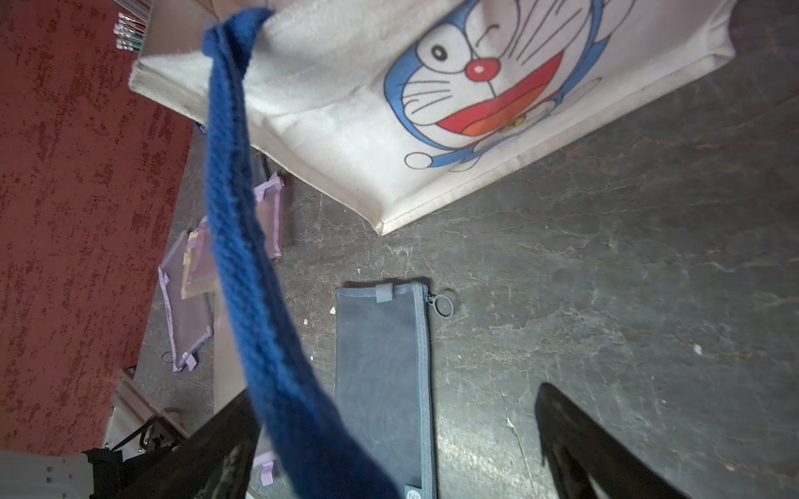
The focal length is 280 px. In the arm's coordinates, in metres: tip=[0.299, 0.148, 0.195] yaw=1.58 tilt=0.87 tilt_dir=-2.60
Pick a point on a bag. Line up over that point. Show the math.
Bag: pixel (400, 108)
Spot straight below the gripper: (502, 354)
Offset right in the image: about -0.022 m
Offset up in the image: about 0.145 m
Image right, in the arm's axes = (cos(yaw), sin(yaw)) = (cos(1.58), sin(1.58)) = (-0.009, 1.000)
Image up, in the arm's axes = (-sin(yaw), cos(yaw)) = (-1.000, -0.009)
Move = offset right * image right + offset up * image up = -0.022 * (-0.009, 1.000) + 0.145 * (-1.000, -0.009) = (-0.145, -0.023) m
Goal = tip + move = (0.299, 0.148) + (-0.145, -0.023) = (0.154, 0.125) m
Length of the move = sqrt((-0.145)^2 + (-0.023)^2) = 0.147 m
Lined up to begin with (within 0.02 m)? 0.147 >= 0.02, so no
